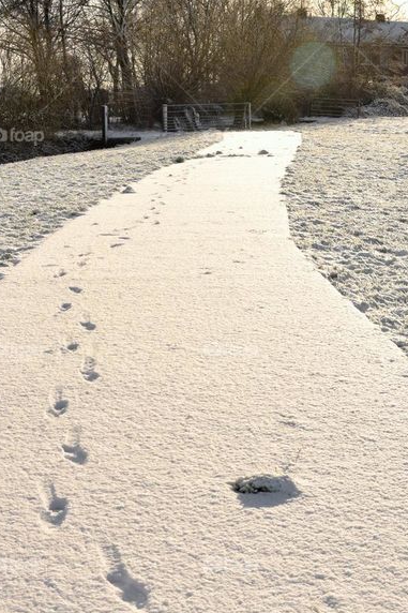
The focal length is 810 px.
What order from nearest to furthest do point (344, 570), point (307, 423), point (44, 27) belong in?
point (344, 570) → point (307, 423) → point (44, 27)

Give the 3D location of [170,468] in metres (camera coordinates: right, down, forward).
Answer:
(-0.13, 0.64, 3.21)

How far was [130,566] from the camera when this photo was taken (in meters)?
2.56

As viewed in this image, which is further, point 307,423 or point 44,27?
point 44,27

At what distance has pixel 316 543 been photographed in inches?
106

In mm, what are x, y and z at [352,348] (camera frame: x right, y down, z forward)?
(837, 236, 4633)

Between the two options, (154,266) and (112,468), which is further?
(154,266)

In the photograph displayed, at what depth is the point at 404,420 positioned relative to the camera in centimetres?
367

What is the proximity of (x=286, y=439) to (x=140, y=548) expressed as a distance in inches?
39.2

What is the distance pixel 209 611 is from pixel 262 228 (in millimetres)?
6250

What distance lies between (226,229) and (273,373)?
4240 millimetres

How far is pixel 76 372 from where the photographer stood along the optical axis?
428 cm

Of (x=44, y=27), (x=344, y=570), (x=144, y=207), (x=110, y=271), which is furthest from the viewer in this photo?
(x=44, y=27)

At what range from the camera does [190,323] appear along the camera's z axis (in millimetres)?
5079

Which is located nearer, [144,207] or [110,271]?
[110,271]

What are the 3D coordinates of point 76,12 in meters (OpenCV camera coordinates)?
(-6.08, -14.03, 37.79)

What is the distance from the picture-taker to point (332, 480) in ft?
10.2

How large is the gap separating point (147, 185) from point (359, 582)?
10.6 m

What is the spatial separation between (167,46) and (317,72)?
7202 millimetres

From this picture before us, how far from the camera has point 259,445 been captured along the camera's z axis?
340 cm

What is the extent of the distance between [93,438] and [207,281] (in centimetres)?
282

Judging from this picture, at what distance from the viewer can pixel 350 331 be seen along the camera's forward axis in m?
4.94

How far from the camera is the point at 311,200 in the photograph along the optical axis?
412 inches
